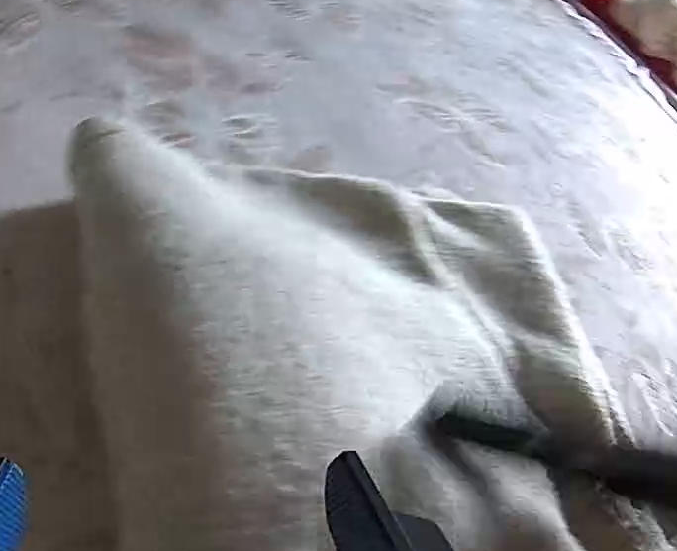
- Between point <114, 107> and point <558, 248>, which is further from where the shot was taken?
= point <558, 248>
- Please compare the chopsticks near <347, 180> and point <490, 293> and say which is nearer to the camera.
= Can't see any chopsticks
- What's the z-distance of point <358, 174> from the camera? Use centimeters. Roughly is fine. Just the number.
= 42
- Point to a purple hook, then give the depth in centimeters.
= Can't see any purple hook
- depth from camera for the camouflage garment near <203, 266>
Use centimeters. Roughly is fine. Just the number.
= Can't see any camouflage garment
